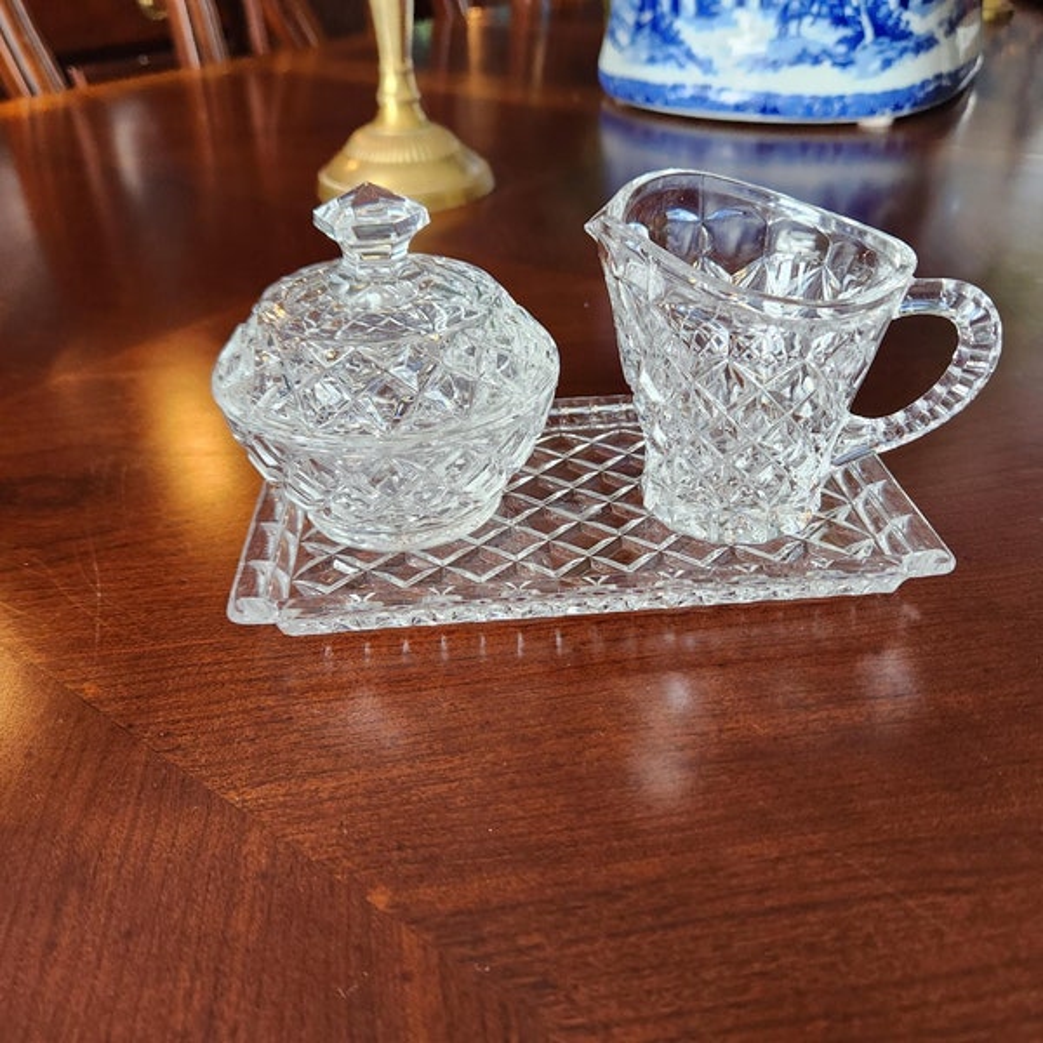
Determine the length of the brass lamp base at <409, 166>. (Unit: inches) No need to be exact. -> 3
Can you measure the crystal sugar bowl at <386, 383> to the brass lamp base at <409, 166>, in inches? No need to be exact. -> 12
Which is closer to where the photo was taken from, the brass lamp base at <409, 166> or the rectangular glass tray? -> rectangular glass tray
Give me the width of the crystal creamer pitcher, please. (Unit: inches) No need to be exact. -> 4
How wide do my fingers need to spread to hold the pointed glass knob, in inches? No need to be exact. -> 1
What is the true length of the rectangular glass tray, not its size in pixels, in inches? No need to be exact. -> 7
